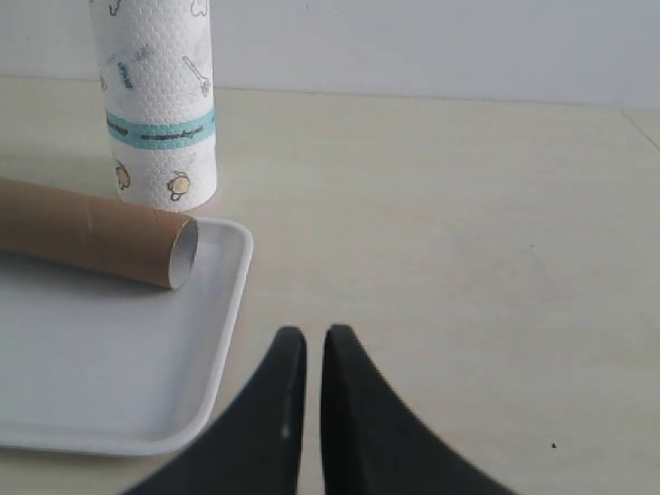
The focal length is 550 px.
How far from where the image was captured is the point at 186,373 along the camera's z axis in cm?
32.2

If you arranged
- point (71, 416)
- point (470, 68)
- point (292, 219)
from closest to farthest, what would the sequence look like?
point (71, 416) < point (292, 219) < point (470, 68)

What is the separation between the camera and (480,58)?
0.63 m

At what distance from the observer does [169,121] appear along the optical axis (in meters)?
0.40

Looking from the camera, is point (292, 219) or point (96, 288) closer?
point (96, 288)

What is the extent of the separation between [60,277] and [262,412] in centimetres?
34.3

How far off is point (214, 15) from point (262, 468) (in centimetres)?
61.8

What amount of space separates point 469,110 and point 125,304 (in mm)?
455

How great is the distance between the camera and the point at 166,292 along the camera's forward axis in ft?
1.23

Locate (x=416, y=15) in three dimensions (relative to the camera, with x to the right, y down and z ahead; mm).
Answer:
(95, -256, 598)

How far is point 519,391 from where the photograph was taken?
327 millimetres

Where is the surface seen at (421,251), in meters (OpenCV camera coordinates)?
(0.070, 0.003, 0.425)

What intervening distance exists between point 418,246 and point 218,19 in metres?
0.36

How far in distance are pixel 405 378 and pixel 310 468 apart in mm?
78

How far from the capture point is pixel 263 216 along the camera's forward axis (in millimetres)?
452

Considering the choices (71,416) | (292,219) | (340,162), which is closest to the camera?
(71,416)

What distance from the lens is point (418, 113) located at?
629 mm

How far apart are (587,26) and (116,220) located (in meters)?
0.54

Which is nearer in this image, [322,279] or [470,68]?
[322,279]

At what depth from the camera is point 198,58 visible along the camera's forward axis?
0.39 metres

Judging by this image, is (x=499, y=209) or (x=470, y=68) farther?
(x=470, y=68)

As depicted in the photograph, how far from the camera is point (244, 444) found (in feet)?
0.24

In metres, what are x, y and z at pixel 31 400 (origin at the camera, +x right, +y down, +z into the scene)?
(-0.161, 0.083, 0.303)
